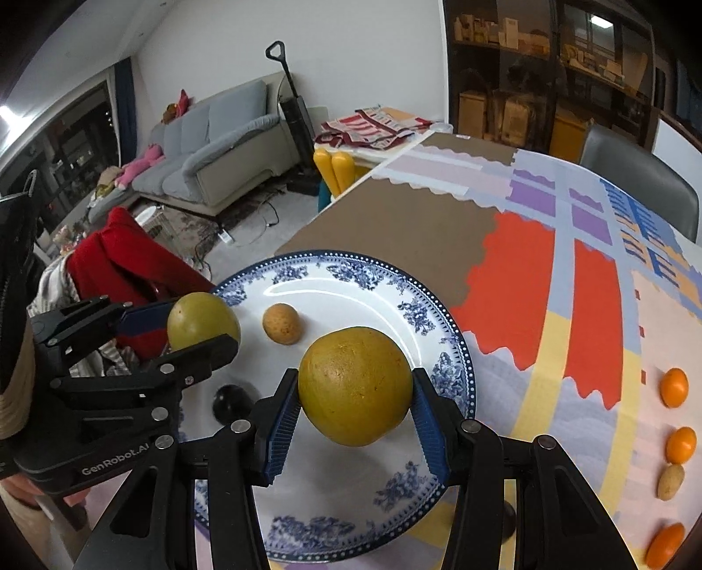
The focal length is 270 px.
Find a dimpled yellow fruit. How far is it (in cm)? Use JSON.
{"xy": [356, 386], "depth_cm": 9.3}
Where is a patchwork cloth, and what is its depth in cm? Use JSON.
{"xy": [517, 281], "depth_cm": 19.4}
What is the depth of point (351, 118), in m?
1.165
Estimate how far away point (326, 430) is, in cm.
9.7
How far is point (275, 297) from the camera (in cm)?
20.5
